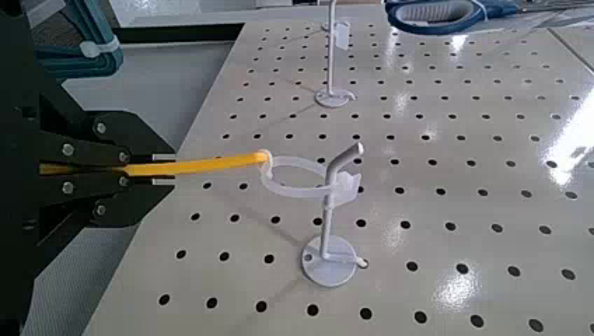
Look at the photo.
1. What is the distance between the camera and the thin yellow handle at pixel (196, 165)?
12.4 centimeters
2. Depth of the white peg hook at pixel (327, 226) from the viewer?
14.8 centimeters
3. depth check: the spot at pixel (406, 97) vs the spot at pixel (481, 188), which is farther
The spot at pixel (406, 97)
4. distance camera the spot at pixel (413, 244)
19.0 centimeters
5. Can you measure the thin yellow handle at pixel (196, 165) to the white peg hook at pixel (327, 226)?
6.7 centimeters
